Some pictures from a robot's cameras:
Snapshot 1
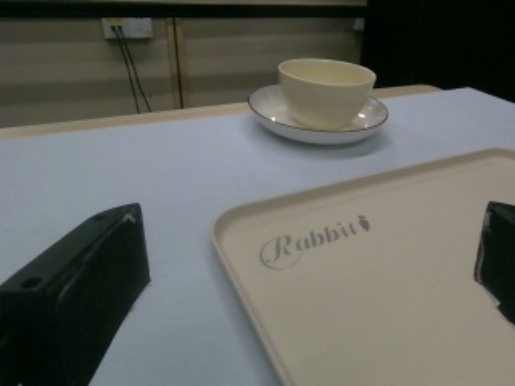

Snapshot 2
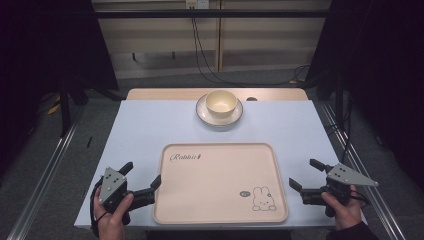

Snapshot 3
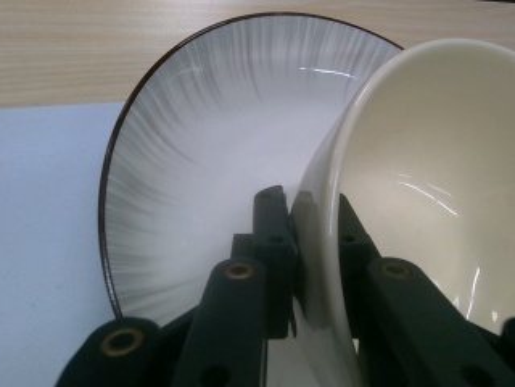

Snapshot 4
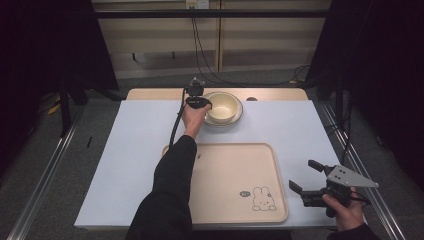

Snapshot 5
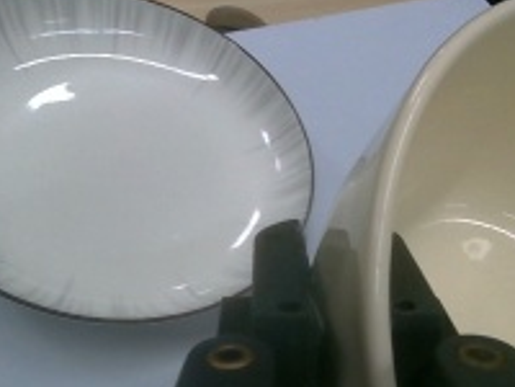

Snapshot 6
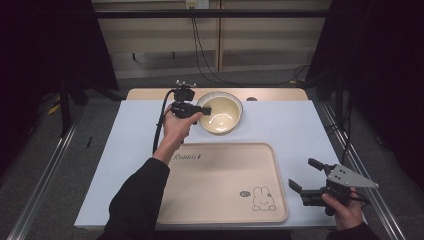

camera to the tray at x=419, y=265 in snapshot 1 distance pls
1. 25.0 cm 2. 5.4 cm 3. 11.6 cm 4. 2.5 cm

1

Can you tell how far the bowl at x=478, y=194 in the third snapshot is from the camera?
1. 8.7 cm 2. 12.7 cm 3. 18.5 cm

2

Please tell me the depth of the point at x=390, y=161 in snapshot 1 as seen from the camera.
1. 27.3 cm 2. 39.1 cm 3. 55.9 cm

2

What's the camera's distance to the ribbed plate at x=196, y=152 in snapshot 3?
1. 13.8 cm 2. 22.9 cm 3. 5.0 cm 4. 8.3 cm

1

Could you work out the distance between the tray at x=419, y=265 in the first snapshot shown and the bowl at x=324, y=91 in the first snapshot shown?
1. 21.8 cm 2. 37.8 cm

1

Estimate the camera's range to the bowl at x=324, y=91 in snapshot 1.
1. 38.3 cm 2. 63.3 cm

1

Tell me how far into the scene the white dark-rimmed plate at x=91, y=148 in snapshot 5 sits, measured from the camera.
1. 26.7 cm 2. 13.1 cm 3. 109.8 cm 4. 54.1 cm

1

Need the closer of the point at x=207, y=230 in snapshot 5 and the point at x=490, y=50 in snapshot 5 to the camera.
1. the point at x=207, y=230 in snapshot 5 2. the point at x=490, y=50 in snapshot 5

2

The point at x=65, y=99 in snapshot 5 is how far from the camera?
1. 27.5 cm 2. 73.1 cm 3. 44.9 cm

1

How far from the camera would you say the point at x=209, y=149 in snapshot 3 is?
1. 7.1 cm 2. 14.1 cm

2

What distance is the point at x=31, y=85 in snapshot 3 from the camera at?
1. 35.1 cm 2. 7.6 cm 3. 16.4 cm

3

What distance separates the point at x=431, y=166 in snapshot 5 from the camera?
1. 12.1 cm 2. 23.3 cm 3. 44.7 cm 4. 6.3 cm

1

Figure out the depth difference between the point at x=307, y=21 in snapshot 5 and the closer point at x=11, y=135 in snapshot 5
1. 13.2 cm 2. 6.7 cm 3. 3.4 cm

1

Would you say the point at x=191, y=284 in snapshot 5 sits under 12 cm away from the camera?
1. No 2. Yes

1

